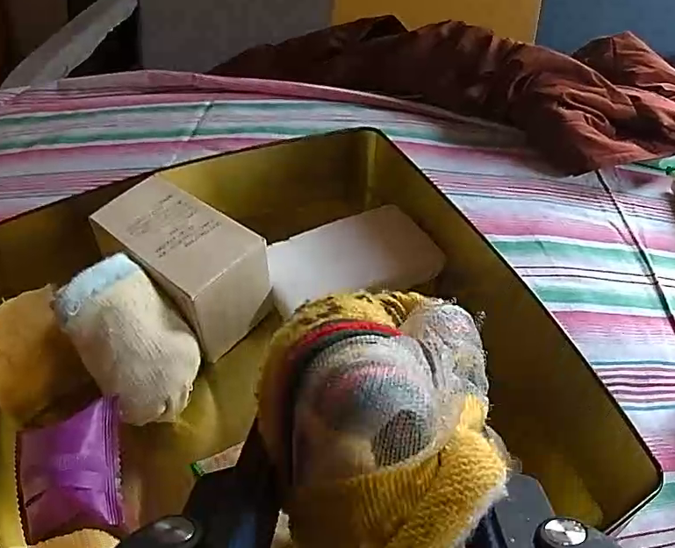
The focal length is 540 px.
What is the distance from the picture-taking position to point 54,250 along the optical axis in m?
0.305

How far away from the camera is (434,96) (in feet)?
1.517

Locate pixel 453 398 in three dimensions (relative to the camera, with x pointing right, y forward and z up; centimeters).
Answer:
(1.9, 8.8, -2.1)

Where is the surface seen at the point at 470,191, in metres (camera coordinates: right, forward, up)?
(0.097, 0.384, 0.061)

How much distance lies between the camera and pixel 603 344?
28.4 centimetres

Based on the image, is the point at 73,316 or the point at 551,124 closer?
the point at 73,316

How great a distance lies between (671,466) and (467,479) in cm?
21.8

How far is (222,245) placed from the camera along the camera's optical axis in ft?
0.852

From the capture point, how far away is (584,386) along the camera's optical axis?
21.2cm

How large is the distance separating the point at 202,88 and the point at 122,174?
5.93 inches

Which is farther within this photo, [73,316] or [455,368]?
[73,316]

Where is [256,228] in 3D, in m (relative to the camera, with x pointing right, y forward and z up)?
(-0.052, 0.345, 0.029)

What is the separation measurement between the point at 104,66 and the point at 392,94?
2.408 feet

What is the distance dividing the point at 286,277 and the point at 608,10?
3.034 ft

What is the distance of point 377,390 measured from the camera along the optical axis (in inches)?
3.24

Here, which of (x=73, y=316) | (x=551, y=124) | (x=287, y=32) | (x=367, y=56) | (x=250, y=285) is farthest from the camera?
(x=287, y=32)

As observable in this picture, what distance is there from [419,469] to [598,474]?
0.176 m

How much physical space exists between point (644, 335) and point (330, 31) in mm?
530

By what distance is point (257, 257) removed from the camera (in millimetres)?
263

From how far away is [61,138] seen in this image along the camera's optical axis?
0.441 metres

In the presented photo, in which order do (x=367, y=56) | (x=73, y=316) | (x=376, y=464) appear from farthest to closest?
(x=367, y=56), (x=73, y=316), (x=376, y=464)

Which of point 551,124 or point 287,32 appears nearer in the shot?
point 551,124

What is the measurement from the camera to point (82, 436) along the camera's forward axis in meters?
0.201
